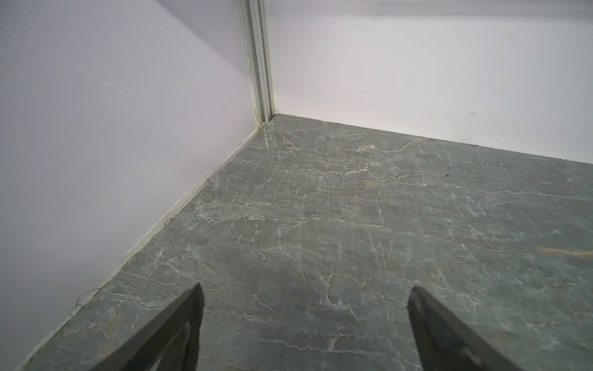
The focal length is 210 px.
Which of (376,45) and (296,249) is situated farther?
(376,45)

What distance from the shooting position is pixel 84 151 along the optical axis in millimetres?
200

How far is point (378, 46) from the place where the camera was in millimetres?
354

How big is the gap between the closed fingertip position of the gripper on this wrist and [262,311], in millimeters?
112

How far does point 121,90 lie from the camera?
223mm

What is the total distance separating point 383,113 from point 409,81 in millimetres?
63

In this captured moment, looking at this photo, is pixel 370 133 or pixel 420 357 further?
pixel 370 133

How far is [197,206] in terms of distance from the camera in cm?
27.7

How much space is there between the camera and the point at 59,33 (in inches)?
6.90

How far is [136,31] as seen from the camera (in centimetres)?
23.0

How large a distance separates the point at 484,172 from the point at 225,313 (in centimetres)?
38.1

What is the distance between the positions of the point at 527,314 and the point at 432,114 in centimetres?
29.5

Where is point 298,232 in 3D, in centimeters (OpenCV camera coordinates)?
(-0.2, 5.4, 24.2)

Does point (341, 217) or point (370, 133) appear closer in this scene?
point (341, 217)

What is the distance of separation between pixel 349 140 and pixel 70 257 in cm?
38.4

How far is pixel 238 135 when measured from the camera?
1.321 feet

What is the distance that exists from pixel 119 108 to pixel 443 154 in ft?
1.464

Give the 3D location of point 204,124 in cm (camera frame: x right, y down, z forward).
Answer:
(-15.1, -8.5, 32.8)

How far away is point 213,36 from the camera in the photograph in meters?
0.329

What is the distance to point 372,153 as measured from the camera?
350mm

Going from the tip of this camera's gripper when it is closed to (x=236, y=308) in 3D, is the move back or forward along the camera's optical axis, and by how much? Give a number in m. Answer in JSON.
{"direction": "forward", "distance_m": 0.093}

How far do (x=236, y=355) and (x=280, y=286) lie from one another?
2.31 inches

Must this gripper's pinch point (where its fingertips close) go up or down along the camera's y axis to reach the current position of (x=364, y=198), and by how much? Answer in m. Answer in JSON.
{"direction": "up", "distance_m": 0.031}

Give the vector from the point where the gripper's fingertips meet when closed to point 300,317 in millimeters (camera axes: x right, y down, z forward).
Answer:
(0, 58, 86)

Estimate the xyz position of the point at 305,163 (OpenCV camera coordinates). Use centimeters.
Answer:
(0.9, -2.9, 33.6)

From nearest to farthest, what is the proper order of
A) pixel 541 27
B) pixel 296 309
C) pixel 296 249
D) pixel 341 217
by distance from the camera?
1. pixel 296 309
2. pixel 296 249
3. pixel 341 217
4. pixel 541 27

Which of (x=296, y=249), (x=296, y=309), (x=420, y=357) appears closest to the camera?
(x=420, y=357)
